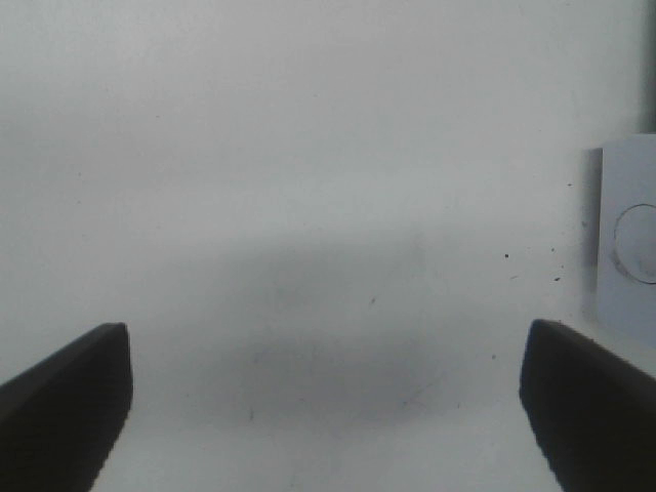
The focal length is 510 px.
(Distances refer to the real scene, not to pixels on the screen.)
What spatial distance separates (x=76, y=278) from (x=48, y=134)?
62 millimetres

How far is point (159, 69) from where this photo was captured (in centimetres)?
22.1

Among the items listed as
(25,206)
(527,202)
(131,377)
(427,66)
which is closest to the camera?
(131,377)

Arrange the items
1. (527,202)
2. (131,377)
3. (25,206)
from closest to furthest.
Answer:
(131,377) < (25,206) < (527,202)

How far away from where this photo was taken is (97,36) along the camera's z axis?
21.4 centimetres

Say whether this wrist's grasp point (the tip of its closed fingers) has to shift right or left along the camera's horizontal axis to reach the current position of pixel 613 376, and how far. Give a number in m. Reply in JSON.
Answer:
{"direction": "right", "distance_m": 0.050}

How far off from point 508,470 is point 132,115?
275mm

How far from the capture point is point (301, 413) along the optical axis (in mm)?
261

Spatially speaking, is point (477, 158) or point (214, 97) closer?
point (214, 97)

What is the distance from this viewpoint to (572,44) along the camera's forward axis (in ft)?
0.856

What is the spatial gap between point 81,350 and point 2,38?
168 millimetres

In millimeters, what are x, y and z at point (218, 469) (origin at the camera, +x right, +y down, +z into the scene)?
(-54, 121, 255)

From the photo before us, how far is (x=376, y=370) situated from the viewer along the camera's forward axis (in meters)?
0.266

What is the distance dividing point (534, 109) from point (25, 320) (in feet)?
0.853

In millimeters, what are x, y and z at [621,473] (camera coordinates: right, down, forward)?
(49, 41, 86)

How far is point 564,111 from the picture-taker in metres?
0.266

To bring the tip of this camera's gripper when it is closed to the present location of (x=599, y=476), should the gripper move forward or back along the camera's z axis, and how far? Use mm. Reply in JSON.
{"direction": "back", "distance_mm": 27}

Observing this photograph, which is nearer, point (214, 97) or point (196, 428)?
point (214, 97)

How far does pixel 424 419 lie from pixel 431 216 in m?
0.110

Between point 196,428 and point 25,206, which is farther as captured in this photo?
point 196,428

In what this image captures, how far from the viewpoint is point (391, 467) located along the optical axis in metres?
0.277

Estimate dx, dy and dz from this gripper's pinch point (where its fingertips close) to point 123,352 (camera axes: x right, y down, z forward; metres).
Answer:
(-0.045, -0.003, -0.006)

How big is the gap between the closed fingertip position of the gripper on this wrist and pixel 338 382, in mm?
150

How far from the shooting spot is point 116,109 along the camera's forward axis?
0.220 meters

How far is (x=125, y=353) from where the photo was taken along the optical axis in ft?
0.381

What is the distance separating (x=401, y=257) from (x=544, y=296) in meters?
0.087

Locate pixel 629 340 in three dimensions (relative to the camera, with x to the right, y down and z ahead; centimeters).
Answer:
(17.4, 6.6, 29.8)
